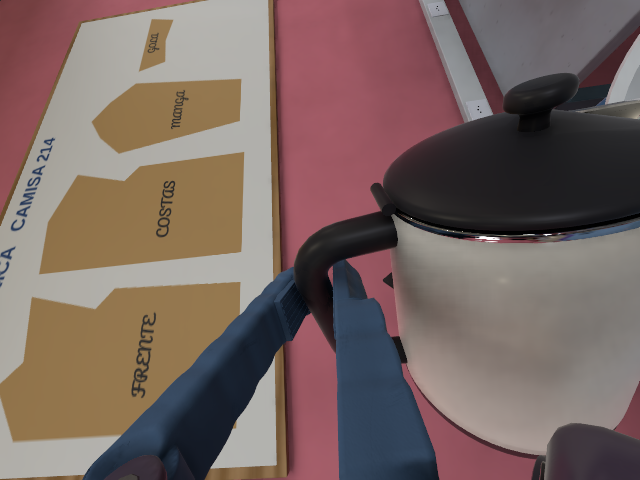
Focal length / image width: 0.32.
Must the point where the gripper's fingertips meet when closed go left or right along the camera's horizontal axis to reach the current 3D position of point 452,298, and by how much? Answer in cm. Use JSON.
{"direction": "right", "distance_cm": 5.1}

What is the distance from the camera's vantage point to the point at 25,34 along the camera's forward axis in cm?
99.8

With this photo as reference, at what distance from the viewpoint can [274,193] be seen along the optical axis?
602 mm

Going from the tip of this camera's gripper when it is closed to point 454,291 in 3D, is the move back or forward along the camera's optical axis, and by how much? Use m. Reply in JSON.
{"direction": "back", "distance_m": 0.085}

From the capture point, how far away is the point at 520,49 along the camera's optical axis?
548 mm

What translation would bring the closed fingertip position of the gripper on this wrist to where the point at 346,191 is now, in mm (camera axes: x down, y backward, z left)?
(-160, -413, -57)

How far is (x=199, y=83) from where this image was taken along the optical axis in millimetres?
764

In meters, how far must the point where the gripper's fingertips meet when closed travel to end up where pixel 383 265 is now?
0.37

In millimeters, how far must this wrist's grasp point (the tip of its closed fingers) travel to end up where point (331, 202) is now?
427

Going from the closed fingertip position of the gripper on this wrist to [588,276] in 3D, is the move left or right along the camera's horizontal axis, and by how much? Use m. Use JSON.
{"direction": "right", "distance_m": 0.079}

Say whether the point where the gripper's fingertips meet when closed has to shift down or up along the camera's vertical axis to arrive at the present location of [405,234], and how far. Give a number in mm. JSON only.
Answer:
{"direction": "up", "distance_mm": 34}

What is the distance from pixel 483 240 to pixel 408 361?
0.16 metres

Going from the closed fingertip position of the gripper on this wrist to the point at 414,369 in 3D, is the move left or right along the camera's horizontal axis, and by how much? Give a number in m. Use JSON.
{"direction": "right", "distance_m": 0.067}

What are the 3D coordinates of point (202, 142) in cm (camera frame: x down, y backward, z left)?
(-29.4, -68.0, 35.4)

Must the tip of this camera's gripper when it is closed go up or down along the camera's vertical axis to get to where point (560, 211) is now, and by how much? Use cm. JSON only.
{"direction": "up", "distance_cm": 4.0}

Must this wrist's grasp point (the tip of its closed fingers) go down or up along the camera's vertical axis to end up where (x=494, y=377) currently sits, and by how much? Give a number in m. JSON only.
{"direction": "down", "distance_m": 0.044}

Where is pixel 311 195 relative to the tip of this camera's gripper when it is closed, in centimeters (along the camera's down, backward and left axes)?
(-15.1, -41.9, 3.6)

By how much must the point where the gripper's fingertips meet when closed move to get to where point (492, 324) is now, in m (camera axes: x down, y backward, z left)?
(0.008, 0.087, -0.065)

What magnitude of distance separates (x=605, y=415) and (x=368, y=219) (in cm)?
16.9

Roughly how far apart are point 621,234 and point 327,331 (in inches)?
6.20
